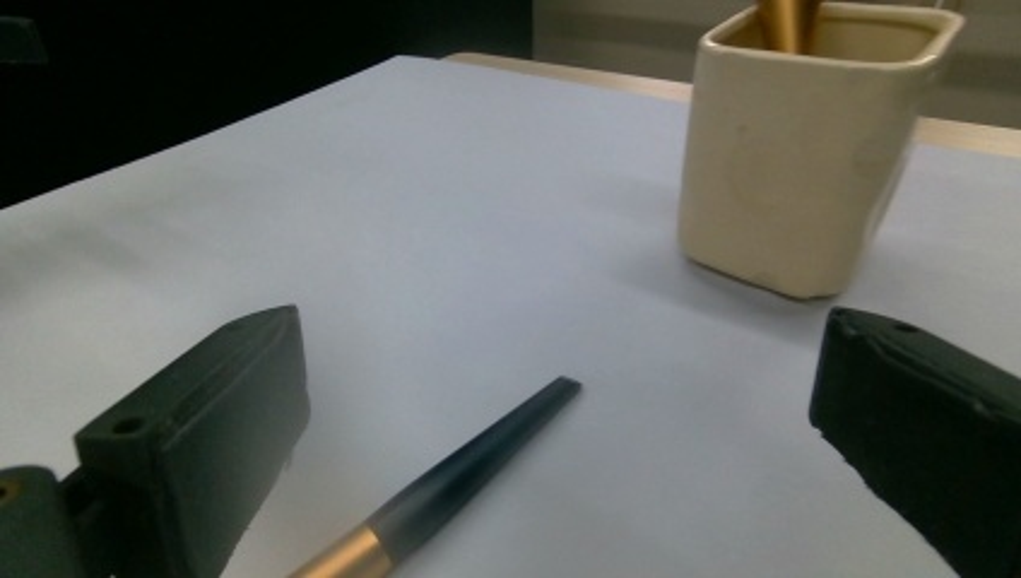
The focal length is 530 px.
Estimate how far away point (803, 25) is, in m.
0.22
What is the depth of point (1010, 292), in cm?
23.6
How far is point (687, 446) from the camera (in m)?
0.19
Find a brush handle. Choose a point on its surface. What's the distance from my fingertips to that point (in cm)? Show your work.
Where the fingertips would meet: at (550, 318), depth ≈ 11.2 cm
Brush handle: at (465, 475), depth ≈ 18.2 cm
Ahead = object depth − fingertip depth = 18.2 − 11.2 = 7.0 cm
Right of the fingertips ≈ -2.4 cm
Down from the fingertips ≈ 5.9 cm
Distance = √(ahead² + right² + down²) = √(7.0² + (-2.4)² + 5.9²) = 9.5 cm
